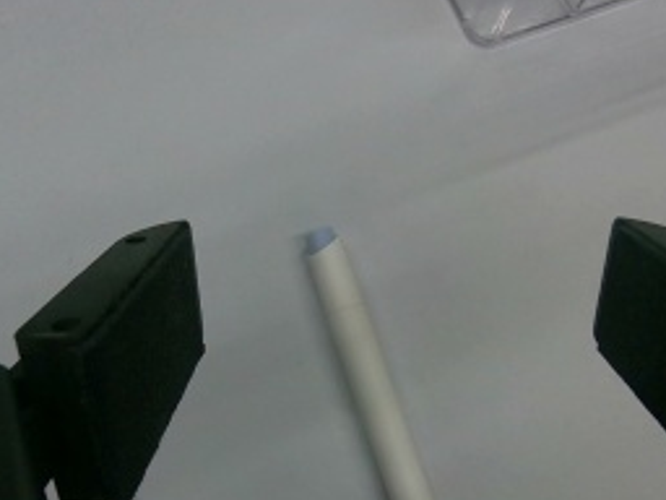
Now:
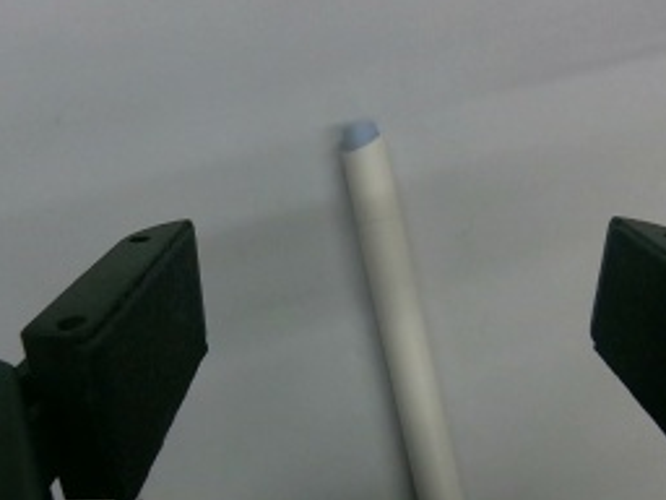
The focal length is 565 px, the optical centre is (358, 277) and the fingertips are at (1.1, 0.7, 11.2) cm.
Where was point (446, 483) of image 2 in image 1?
out of view
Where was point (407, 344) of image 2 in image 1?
[382, 414]
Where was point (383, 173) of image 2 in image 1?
[344, 267]
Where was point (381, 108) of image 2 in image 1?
[338, 215]
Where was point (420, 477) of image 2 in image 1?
out of view
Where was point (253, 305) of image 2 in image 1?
[240, 399]
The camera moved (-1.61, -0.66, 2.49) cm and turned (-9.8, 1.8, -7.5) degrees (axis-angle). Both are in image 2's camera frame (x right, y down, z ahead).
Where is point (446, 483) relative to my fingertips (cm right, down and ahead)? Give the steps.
Same point in image 1: out of view, so can't triangulate
Depth ≈ 16.5 cm
Right of the camera = (x - centre x) * depth / focal length = (446 - 358) * 16.5 / 565 = 2.6 cm
Down from the camera = (y - centre y) * depth / focal length = (483 - 277) * 16.5 / 565 = 6.0 cm
Offset = (right, down, depth) - fingertips = (2.6, 6.0, 16.5) - (1.1, 0.7, 11.2) = (1.5, 5.3, 5.3) cm
Between the fingers? no
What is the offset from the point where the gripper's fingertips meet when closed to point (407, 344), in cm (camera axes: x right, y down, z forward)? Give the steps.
Same point in image 1: (382, 414)
Lens distortion: small
With the camera's turn undone = (382, 414) rotated by (9.8, -1.8, 7.5) degrees = (352, 316)
Parallax in x = 352 - 407 = -55 px
Pixels from centre = 352 - 358 = -6 px
Depth = (focal length * move right - pixels from centre * move ahead) / parallax = (565 * (-1.61) - (-6) * 2.49) / (-55) = (-909.65 - (-14.94)) / (-55) = -894.71 / (-55) = 16.3 cm
Right of the camera = (x - centre x) * depth / focal length = (407 - 358) * 16.3 / 565 = 1.4 cm
Down from the camera = (y - centre y) * depth / focal length = (344 - 277) * 16.3 / 565 = 1.9 cm
Offset = (right, down, depth) - fingertips = (1.4, 1.9, 16.3) - (1.1, 0.7, 11.2) = (0.3, 1.2, 5.1) cm
Between the fingers? no
